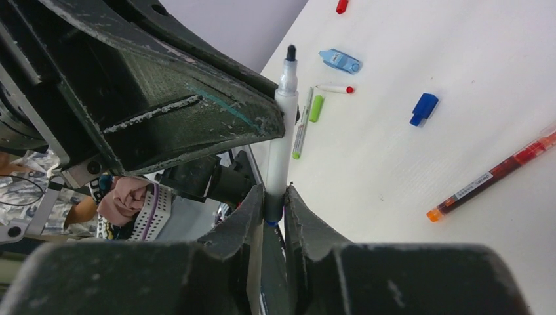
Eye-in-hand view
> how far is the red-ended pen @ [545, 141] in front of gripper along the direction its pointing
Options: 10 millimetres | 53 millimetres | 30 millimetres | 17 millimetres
53 millimetres
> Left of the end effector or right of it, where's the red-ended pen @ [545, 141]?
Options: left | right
right
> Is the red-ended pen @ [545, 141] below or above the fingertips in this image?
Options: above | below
above
